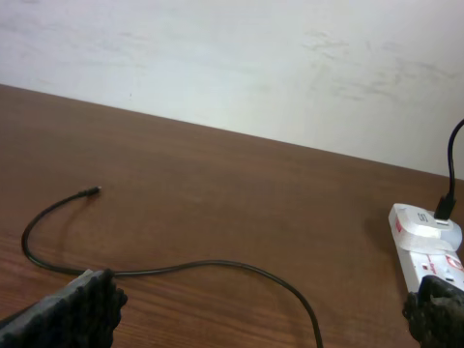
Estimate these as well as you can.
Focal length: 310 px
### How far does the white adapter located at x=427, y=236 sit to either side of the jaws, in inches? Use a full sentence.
The left-right offset of the white adapter located at x=427, y=236 with respect to the end effector is 6.8 inches right.

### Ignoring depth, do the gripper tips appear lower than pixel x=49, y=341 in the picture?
No.

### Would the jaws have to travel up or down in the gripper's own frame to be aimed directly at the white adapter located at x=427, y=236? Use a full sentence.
For pointing at the white adapter located at x=427, y=236, the required vertical shift in gripper coordinates is down.

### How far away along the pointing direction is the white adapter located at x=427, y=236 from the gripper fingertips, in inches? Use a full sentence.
The along-axis distance from the fingertips to the white adapter located at x=427, y=236 works out to 8.3 inches.

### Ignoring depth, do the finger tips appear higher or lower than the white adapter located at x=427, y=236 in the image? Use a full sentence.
The finger tips are lower in the image.

